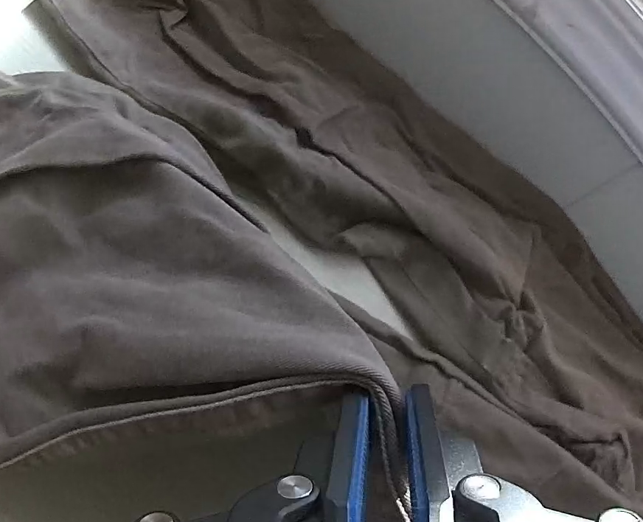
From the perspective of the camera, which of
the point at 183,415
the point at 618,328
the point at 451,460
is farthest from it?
the point at 618,328

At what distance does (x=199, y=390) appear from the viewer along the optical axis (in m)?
0.131

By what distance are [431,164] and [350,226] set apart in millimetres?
101

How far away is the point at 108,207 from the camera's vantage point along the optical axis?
16.2 centimetres

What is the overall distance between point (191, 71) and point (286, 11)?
4.63 inches

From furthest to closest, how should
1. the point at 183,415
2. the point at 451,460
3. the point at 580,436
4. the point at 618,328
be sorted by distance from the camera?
the point at 618,328
the point at 580,436
the point at 183,415
the point at 451,460

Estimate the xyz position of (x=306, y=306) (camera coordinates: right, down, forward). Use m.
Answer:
(-0.005, 0.014, 0.147)

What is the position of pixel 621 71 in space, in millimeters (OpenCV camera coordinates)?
(213, -141, 261)

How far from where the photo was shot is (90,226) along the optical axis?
161 mm

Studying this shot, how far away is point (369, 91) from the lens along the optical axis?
0.356m

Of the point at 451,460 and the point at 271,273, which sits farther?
the point at 271,273

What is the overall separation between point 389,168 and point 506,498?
25.5 cm

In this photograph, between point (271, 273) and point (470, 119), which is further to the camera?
point (470, 119)

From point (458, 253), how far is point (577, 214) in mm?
172

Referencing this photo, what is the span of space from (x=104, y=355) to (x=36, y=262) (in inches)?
2.15

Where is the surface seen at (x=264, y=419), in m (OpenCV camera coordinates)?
(-0.018, 0.047, 0.131)

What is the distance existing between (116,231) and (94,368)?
52 millimetres

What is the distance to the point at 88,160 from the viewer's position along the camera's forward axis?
160mm

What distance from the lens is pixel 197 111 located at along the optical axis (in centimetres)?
26.9

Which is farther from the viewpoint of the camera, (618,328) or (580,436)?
(618,328)

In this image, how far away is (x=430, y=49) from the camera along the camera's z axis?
35.0 cm

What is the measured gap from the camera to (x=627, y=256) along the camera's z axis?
0.372 meters

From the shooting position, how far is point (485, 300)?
0.993 ft
